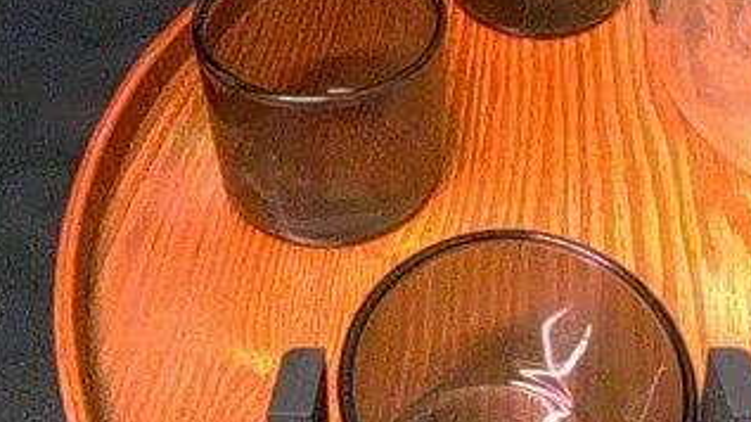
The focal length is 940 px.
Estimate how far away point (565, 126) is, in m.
0.30
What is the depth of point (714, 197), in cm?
28.0
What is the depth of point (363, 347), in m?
0.18
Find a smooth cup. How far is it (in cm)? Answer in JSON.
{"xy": [318, 36], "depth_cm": 28.8}
